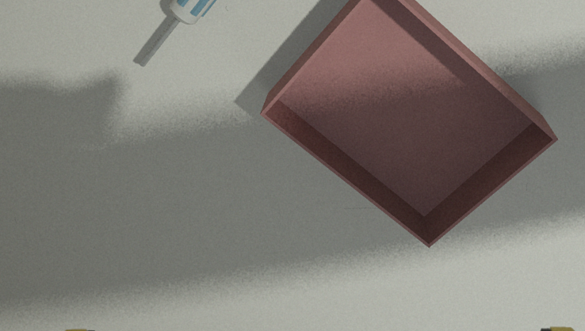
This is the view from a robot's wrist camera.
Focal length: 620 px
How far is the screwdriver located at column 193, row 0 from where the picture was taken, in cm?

Roughly 39.1 cm.

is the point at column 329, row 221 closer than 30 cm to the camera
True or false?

false

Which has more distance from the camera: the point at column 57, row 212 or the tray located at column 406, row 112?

It's the point at column 57, row 212.

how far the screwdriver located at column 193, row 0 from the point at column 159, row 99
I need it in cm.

The distance is about 8.8 cm.

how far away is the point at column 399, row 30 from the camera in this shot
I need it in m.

I'd say 0.405 m.

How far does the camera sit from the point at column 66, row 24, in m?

I'd say 0.430 m.

